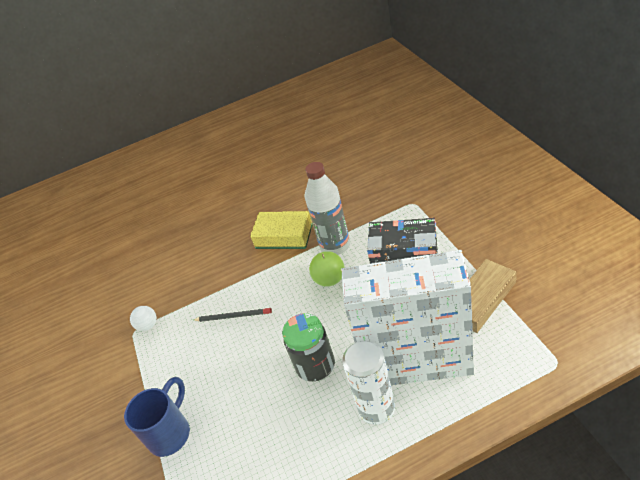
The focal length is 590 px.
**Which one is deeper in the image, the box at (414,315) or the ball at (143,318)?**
Farther: the ball

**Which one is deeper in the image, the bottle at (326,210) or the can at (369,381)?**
Farther: the bottle

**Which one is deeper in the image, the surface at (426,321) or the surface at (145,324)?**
Farther: the surface at (145,324)

